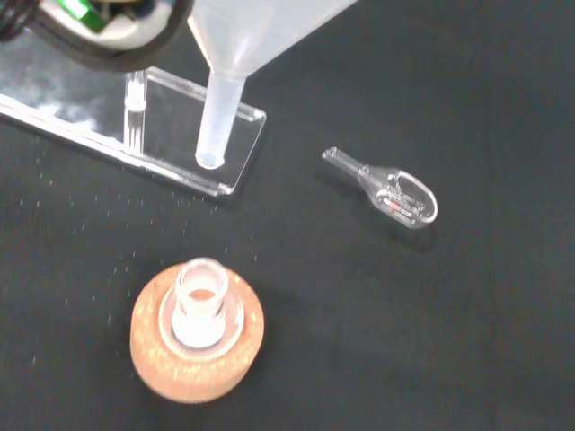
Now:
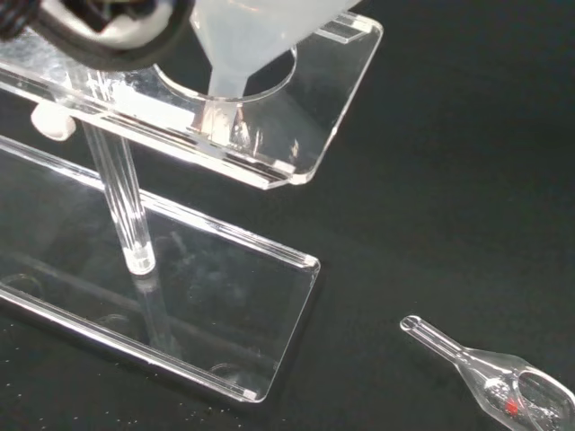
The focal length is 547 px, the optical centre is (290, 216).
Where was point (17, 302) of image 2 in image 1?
[42, 126]
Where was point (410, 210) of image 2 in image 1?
[326, 90]
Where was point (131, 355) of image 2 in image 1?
[132, 164]
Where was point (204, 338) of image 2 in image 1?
[185, 156]
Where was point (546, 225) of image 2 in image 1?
[418, 106]
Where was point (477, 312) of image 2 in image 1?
[372, 153]
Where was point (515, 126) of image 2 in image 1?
[399, 42]
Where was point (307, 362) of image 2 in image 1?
[259, 175]
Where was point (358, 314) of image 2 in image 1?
[292, 150]
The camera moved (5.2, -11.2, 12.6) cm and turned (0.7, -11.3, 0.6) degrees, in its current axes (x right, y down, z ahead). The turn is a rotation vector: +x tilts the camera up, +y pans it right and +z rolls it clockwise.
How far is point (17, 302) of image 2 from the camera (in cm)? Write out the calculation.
Same point in image 1: (42, 126)
Lens distortion: small
With the camera's turn undone = (42, 126) rotated by (-0.7, 11.3, -0.6) degrees = (162, 140)
Parallax in y = 140 - 302 = -162 px
Pixels from centre = 140 - 216 = -76 px
Depth = (focal length * move down - pixels from centre * move ahead) / parallax = (547 * (-11.2) - (-76) * 12.6) / (-162) = (-6126.4 - (-957.6)) / (-162) = -5168.8 / (-162) = 31.9 cm
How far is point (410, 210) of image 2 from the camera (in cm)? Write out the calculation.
Same point in image 1: (326, 90)
Lens distortion: small
With the camera's turn undone = (326, 90) rotated by (-0.7, 11.3, -0.6) degrees = (436, 92)
Parallax in y = 92 - 210 = -118 px
Pixels from centre = 92 - 216 = -124 px
Depth = (focal length * move down - pixels from centre * move ahead) / parallax = (547 * (-11.2) - (-124) * 12.6) / (-118) = (-6126.4 - (-1562.4)) / (-118) = -4564 / (-118) = 38.7 cm
